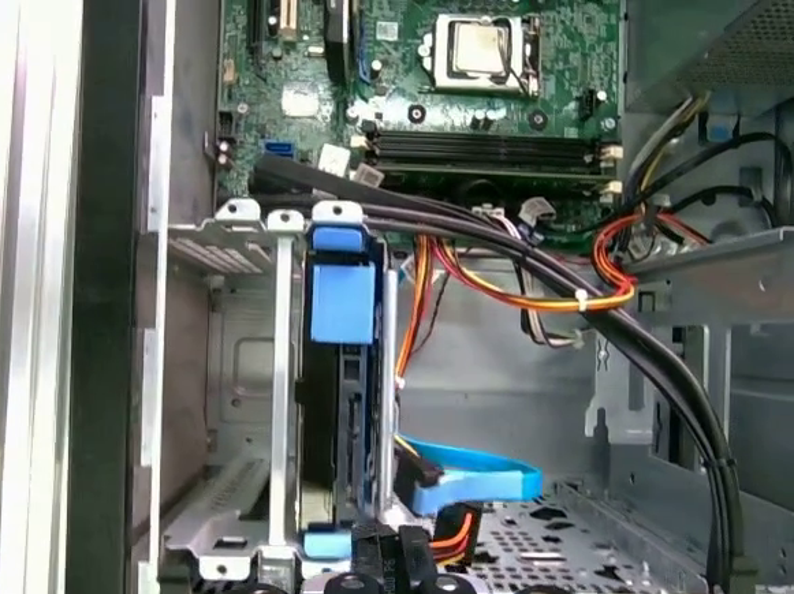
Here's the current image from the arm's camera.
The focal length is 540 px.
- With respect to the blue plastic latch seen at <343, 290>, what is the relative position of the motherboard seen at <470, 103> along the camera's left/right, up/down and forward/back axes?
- Right by 7.4 centimeters, then up by 12.6 centimeters, then forward by 14.3 centimeters.
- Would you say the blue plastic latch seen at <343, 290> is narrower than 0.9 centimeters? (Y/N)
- N.
